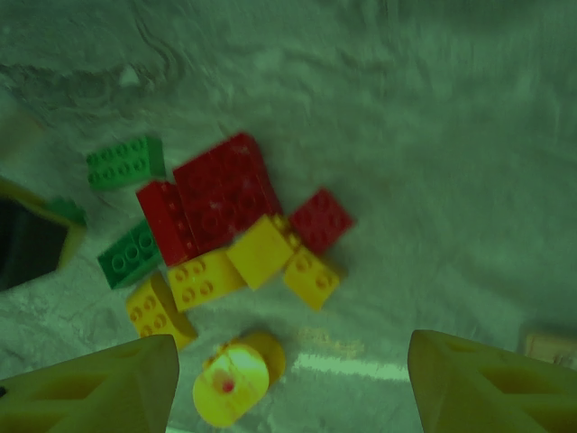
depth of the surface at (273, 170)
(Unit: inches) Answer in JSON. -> {"answer_in": 10.2}
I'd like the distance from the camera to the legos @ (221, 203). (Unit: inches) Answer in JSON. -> {"answer_in": 9.8}
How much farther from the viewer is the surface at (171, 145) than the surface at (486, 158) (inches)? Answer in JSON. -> {"answer_in": 3.1}
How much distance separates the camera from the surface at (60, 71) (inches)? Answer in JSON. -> {"answer_in": 13.3}
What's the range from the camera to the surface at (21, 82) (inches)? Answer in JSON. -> {"answer_in": 14.0}
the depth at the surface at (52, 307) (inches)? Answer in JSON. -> {"answer_in": 13.0}
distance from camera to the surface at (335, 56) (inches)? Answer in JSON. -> {"answer_in": 9.7}
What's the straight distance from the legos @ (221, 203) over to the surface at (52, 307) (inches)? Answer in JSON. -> {"answer_in": 8.5}
